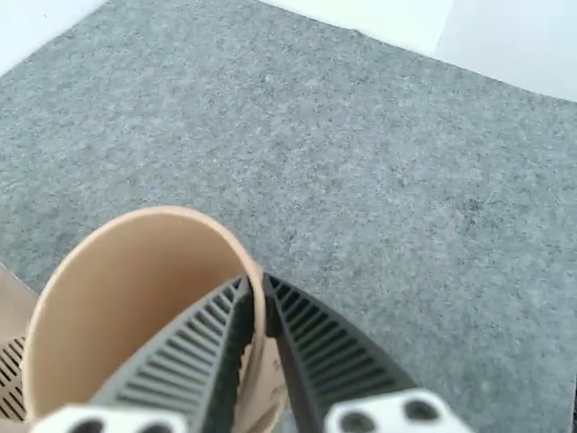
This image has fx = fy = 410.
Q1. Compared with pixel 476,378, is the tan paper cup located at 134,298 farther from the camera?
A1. no

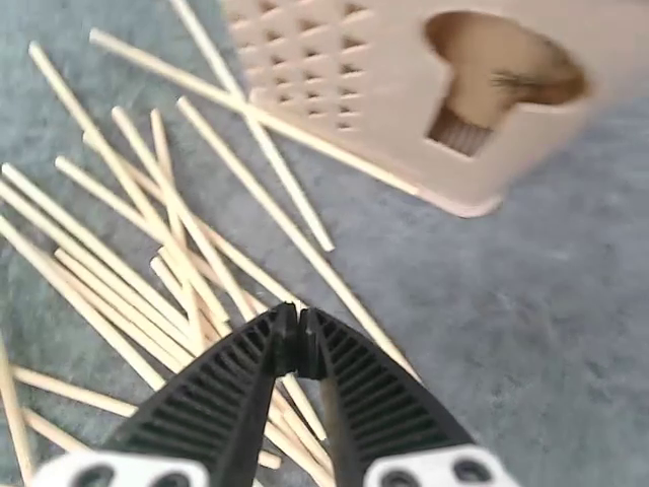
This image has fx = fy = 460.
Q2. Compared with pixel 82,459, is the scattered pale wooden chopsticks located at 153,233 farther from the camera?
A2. yes

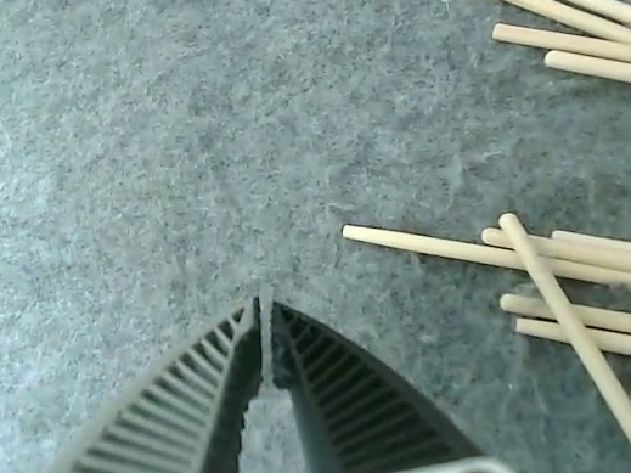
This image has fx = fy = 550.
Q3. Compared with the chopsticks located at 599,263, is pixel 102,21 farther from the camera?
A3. yes

